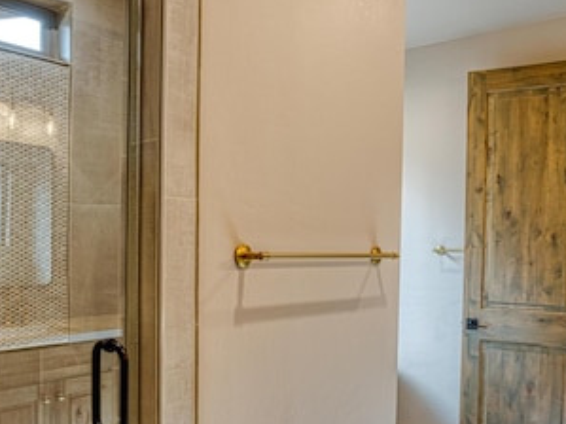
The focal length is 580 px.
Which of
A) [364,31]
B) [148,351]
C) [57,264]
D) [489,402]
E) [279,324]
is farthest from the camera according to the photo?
[489,402]

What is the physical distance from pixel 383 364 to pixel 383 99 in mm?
896

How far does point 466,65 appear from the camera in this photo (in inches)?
145

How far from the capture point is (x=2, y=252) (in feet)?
7.30

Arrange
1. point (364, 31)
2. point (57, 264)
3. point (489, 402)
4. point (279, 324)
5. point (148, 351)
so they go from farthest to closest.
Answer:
point (489, 402)
point (57, 264)
point (364, 31)
point (279, 324)
point (148, 351)

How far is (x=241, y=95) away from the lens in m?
1.50

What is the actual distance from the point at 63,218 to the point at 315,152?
111cm

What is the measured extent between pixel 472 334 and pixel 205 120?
256cm

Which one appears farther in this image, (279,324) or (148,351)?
(279,324)

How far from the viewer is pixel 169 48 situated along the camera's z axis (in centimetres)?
135

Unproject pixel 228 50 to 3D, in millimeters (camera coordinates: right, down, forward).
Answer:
(-130, -385, 1470)

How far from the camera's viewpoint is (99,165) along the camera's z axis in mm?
2069

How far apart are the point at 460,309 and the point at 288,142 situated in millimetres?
2359

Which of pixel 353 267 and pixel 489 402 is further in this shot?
pixel 489 402

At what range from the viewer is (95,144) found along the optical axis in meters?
2.10

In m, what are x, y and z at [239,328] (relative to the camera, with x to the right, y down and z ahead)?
(-0.11, 0.30, 1.47)

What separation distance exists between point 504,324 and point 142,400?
2.54 metres

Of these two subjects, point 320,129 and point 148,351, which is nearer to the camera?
point 148,351

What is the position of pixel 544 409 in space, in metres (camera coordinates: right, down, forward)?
(1.46, 1.11, 3.12)

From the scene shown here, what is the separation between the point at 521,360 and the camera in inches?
127

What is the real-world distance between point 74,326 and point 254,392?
966 millimetres

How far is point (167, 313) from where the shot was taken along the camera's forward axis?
1.31 meters

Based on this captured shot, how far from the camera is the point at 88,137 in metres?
2.16
